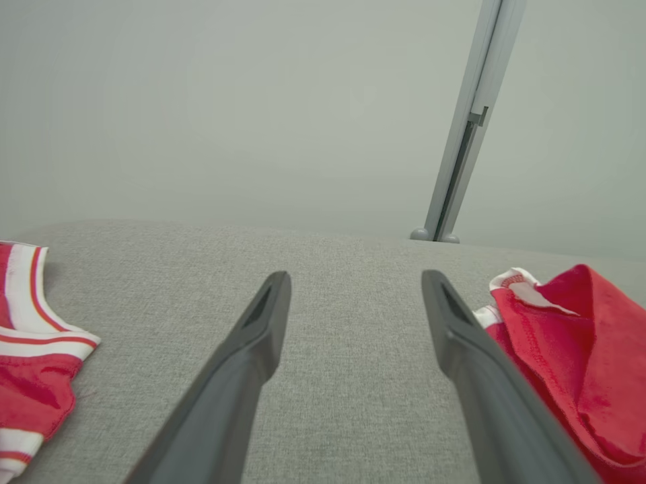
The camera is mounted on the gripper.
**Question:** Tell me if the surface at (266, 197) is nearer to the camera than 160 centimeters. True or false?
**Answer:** true

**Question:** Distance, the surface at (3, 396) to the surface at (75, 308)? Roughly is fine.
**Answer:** 9 centimeters

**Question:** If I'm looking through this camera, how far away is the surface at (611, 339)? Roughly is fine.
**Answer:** 15 centimeters

